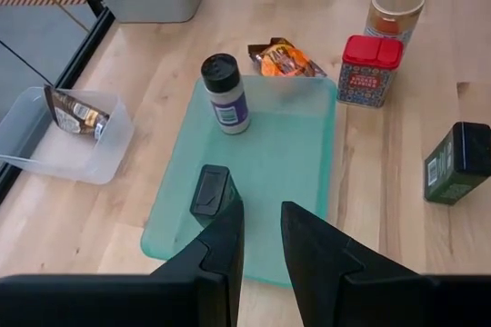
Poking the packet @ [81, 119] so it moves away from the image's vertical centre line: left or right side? right
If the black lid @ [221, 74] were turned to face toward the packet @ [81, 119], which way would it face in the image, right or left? left
